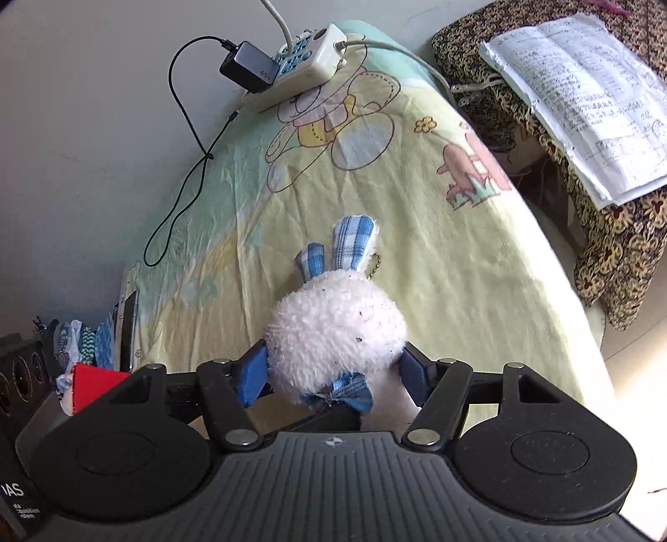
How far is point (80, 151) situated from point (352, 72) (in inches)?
20.86

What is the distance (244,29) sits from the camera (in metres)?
0.354

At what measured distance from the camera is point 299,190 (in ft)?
0.926

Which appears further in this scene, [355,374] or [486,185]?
[486,185]

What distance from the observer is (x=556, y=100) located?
239 mm

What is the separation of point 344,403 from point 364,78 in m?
0.299

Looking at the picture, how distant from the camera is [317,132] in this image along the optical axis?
29.6cm

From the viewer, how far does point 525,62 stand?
0.269m

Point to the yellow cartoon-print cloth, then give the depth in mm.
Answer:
[417,234], 191 mm

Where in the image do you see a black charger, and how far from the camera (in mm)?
(248,67), 307 mm

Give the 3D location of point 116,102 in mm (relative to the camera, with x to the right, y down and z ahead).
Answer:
(-378, -289, 378)

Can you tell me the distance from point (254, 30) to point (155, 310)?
47.0 cm

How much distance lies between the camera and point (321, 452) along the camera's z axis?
0.053 metres

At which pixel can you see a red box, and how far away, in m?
(94,384), 0.292 m

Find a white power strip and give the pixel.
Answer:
(311, 63)

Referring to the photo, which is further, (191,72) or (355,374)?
(191,72)

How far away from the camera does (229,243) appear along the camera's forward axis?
338 millimetres

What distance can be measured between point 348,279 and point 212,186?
1.181 feet

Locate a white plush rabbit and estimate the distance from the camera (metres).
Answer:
(336,323), 0.127 metres

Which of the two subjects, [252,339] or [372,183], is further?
[252,339]

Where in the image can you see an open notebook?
[580,100]

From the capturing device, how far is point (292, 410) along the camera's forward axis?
211mm

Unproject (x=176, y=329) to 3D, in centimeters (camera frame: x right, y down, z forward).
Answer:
(-21.1, 7.8, 37.1)
